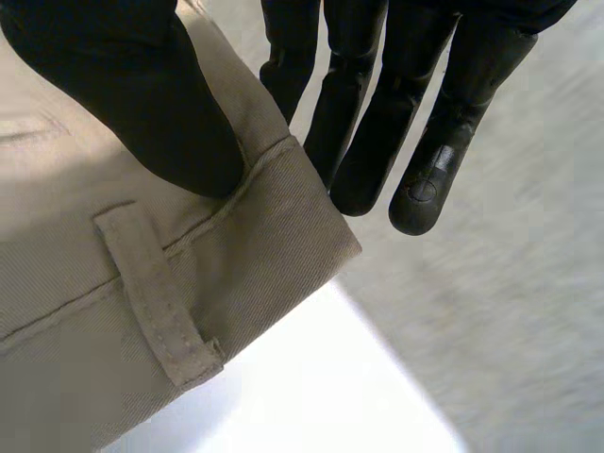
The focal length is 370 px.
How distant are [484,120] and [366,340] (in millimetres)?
447

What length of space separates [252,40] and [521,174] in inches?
22.99

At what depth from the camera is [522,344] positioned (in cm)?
62.2

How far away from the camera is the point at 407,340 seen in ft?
2.323

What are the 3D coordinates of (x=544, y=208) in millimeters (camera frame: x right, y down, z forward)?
(391, -25, 587)

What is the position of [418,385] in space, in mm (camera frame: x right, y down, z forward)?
(229, 310, 707)

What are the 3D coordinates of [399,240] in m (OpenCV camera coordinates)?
(0.188, 0.031, 0.694)

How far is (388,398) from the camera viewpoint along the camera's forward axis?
64.5 centimetres

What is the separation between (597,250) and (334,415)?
1.538 feet

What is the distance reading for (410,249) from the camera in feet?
2.254

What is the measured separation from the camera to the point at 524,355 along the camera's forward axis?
0.622 metres

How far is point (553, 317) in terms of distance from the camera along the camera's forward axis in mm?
597

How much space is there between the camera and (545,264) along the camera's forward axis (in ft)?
1.951

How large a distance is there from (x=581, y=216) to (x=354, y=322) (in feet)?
1.368

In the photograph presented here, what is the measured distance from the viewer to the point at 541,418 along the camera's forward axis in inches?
24.47

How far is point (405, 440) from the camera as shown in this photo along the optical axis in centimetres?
60.1

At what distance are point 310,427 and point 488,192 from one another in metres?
0.459

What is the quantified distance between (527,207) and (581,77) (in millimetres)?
204
